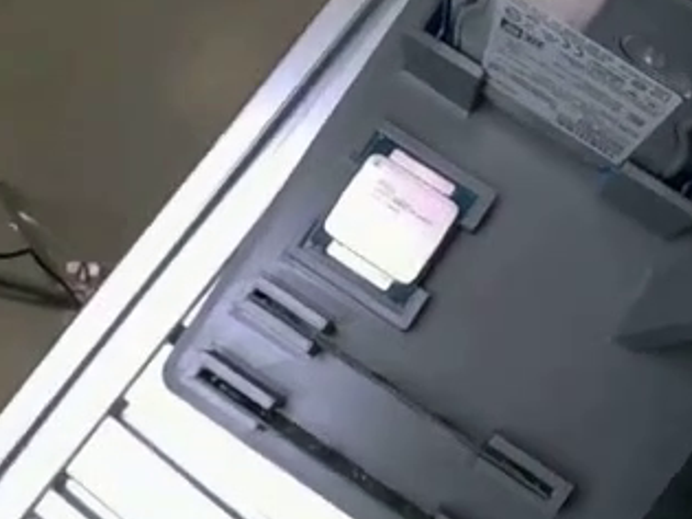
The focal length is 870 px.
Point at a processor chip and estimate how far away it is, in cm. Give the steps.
Pixel: (389, 218)
Opposite edges: (343, 192), (433, 254)
Apparent size = sqrt((433 - 343)^2 + (254 - 192)^2) = 109 px
Physical size ≈ 4.2 cm
Distance from the camera = focal length * physical size / apparent size = 870 * 4.2 / 109 = 33.5 cm
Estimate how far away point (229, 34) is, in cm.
129.4
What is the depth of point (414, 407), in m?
0.33
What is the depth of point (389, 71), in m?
0.35
